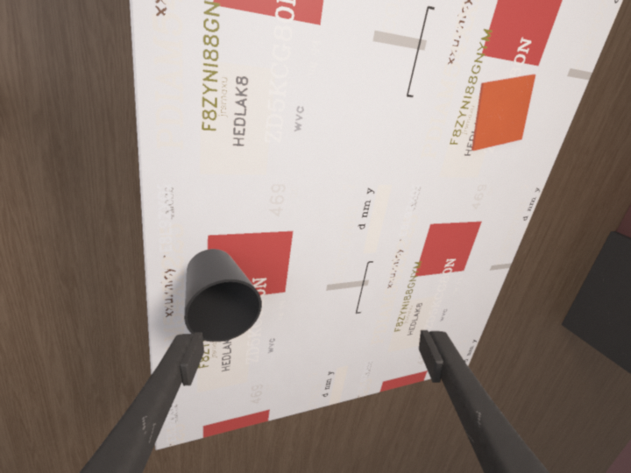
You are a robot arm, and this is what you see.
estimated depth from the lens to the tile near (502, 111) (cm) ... 53.2
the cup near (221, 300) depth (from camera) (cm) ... 46.3
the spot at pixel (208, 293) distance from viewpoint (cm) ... 46.9
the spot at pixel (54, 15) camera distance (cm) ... 82.7
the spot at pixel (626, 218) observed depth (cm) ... 210.5
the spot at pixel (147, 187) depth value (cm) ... 39.8
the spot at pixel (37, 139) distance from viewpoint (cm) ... 91.6
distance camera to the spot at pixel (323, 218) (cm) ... 50.2
